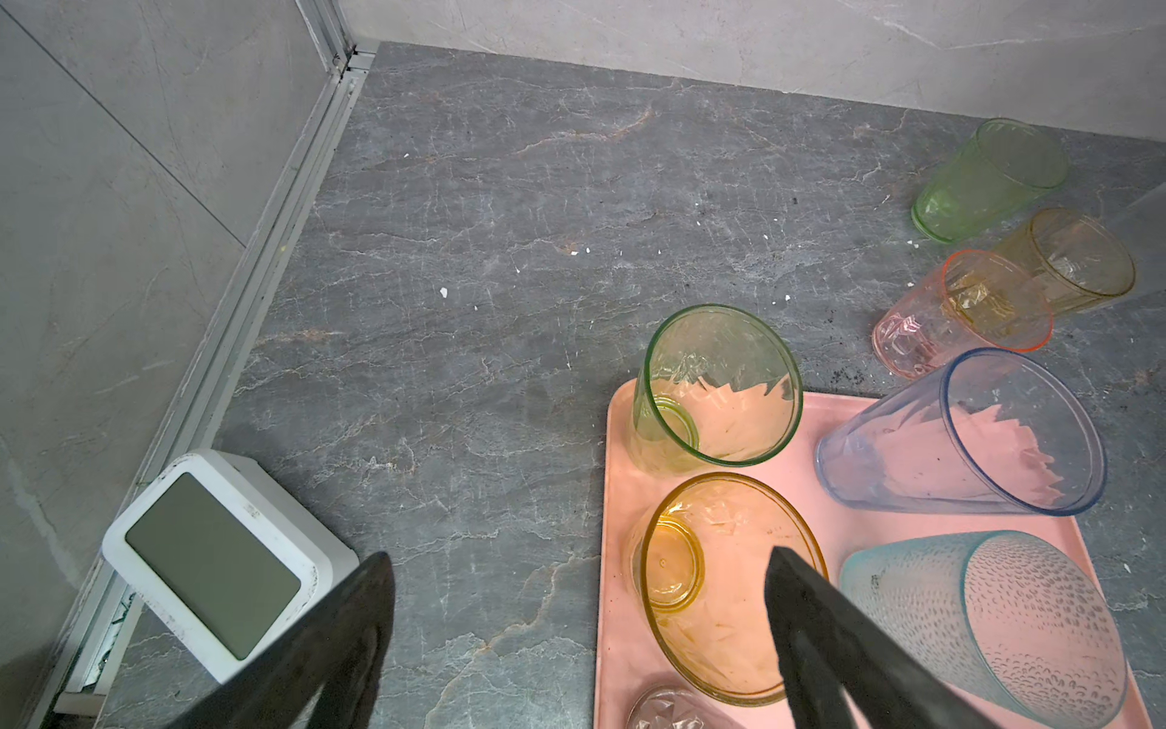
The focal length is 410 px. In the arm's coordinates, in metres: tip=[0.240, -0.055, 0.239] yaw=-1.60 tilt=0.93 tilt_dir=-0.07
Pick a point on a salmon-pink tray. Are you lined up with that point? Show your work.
Salmon-pink tray: pixel (633, 666)
Spot straight below the gripper: (559, 567)
Offset right in the picture ≈ 0.052 m
Offset up in the picture ≈ -0.058 m
Picture right, in the arm's axes = (cos(yaw), sin(yaw)) = (cos(-1.60), sin(-1.60)) = (-0.029, -1.000)
Picture up, in the arm's axes = (-sin(yaw), cos(yaw)) = (1.000, -0.029)
Move = offset right * picture right + offset up * picture up = 0.052 * (-0.029, -1.000) + (-0.058) * (1.000, -0.029) = (-0.060, -0.050) m
New position = tip + move = (0.240, -0.055) + (-0.060, -0.050) = (0.180, -0.105) m
Length of the move = sqrt((-0.060)^2 + (-0.050)^2) = 0.078 m
Lined up (within 0.02 m)? 0.078 >= 0.02, so no
